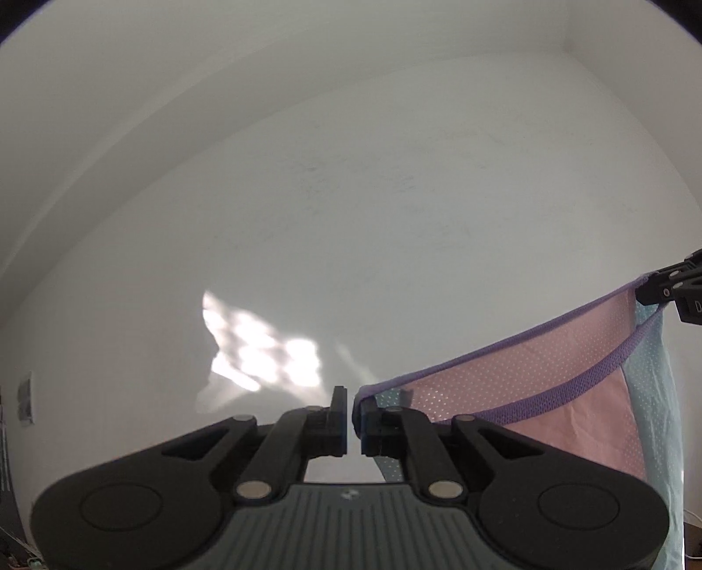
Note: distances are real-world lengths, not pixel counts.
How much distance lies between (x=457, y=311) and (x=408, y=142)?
1.899ft

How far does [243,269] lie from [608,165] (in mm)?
1286

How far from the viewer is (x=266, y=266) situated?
95.6cm

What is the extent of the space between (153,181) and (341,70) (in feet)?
3.227

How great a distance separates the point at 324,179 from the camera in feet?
3.211

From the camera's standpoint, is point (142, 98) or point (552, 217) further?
point (142, 98)

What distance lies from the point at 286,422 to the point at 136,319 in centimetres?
126.1

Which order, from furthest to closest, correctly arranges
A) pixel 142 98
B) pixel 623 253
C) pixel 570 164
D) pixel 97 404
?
pixel 97 404, pixel 142 98, pixel 570 164, pixel 623 253

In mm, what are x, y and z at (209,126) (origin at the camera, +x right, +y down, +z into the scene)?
(-581, -786, 1083)

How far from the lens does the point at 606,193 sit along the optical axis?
739 millimetres

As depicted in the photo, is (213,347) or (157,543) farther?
(213,347)

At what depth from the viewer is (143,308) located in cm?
106.2

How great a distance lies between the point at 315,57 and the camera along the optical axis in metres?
0.927

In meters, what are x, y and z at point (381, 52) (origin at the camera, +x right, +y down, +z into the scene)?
(0.119, -1.017, 0.945)

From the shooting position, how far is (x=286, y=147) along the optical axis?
105.4 cm

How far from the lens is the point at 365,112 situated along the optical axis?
3.312ft

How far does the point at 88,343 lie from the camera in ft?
3.712
